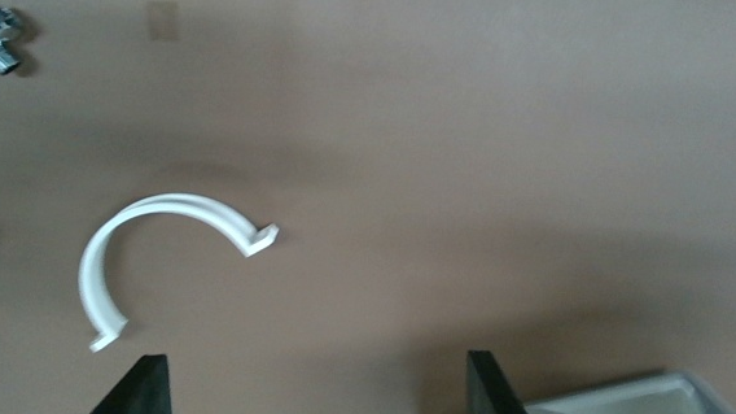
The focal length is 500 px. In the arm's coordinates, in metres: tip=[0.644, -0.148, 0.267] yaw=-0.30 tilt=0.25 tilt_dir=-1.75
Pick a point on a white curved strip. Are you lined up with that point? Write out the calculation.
White curved strip: at (217, 214)
Spot straight below the gripper: (329, 141)
Error right in the picture ≈ -0.098 m
Error up in the picture ≈ -0.059 m
Picture right, in the arm's axes = (cos(yaw), sin(yaw)) = (cos(-0.30), sin(-0.30)) = (0.955, -0.296)
Picture up, in the arm's axes = (-sin(yaw), cos(yaw)) = (0.296, 0.955)
Move = error right × picture right + error up × picture up = -0.098 × (0.955, -0.296) + (-0.059) × (0.296, 0.955) = (-0.111, -0.027) m
New position = tip + move = (0.644, -0.148) + (-0.111, -0.027) = (0.533, -0.175) m
Distance to move = √((-0.111)² + (-0.027)²) = 0.114 m
Lined up (within 0.02 m)? 0.114 ≥ 0.02, so no
